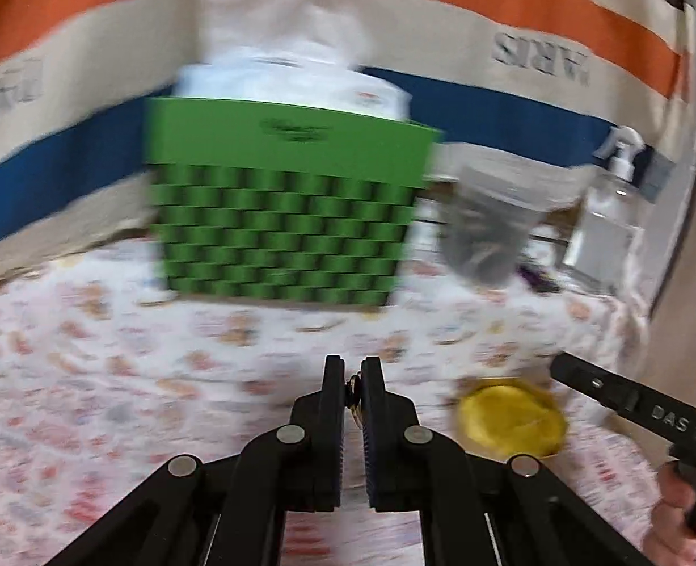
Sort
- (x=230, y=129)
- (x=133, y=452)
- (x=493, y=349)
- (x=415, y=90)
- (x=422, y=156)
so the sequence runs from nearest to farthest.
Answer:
1. (x=230, y=129)
2. (x=422, y=156)
3. (x=133, y=452)
4. (x=415, y=90)
5. (x=493, y=349)

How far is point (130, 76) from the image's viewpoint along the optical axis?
0.177 meters

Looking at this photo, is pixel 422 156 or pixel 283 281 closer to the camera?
pixel 422 156

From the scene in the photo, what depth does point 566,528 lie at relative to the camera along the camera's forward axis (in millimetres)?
47

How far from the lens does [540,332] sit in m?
0.323

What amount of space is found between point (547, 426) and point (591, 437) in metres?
0.118

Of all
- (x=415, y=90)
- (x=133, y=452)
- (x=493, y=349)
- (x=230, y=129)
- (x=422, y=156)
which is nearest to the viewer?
(x=230, y=129)

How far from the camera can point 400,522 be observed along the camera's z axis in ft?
0.757

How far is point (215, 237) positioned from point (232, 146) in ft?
0.193

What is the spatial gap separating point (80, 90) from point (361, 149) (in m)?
0.199

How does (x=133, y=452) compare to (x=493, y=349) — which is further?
(x=493, y=349)

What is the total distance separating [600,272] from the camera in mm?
361

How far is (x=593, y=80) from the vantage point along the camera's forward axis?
266 millimetres

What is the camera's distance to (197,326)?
0.261m

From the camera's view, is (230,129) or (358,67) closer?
(230,129)

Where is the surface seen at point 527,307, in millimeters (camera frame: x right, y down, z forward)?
(175, 24, 308)

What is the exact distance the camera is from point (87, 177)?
20.0 cm

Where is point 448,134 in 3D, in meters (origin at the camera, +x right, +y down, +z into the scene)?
(0.102, -0.149, 0.319)

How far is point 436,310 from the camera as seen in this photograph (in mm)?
295

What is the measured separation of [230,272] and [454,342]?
0.214 metres

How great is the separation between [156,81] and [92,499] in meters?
0.324

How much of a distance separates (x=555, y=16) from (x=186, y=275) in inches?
16.22

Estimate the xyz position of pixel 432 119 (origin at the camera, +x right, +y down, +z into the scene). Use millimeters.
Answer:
(82, -158, 305)
